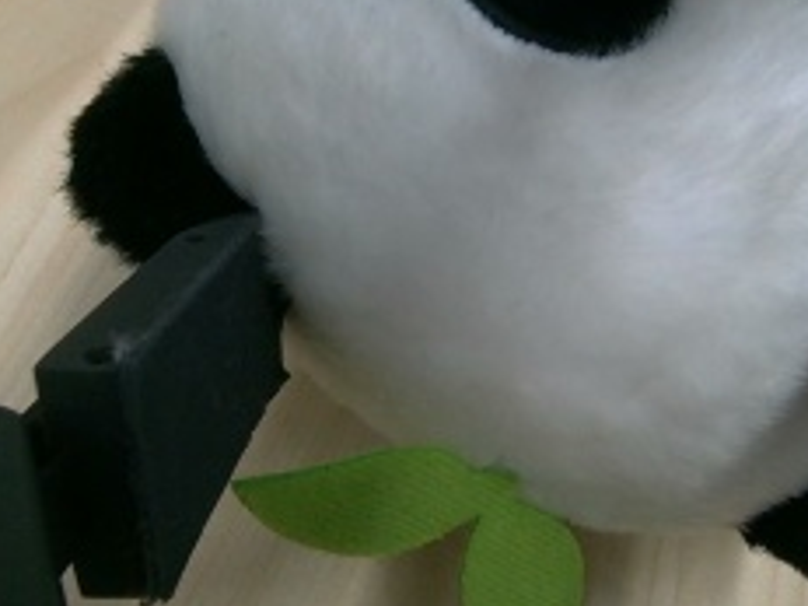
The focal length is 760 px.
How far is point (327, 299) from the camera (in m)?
0.084
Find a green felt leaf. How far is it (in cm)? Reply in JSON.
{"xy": [369, 506], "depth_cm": 8.6}
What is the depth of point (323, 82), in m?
0.078
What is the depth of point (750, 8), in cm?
8.4
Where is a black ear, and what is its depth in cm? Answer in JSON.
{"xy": [145, 183], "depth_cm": 8.7}
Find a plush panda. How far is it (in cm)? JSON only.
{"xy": [603, 33], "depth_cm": 7.7}
